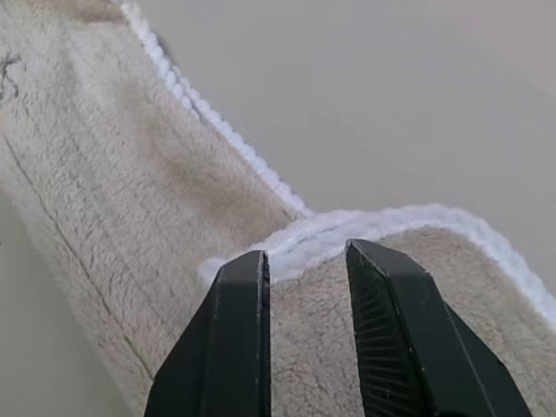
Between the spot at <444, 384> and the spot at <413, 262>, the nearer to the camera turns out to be the spot at <444, 384>.
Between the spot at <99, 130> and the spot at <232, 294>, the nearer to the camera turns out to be the spot at <232, 294>.
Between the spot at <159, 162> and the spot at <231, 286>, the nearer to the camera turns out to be the spot at <231, 286>.
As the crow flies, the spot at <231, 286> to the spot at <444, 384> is 1.3 inches.
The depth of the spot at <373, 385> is 3.1 inches.
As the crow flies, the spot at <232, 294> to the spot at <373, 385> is 1.0 inches.
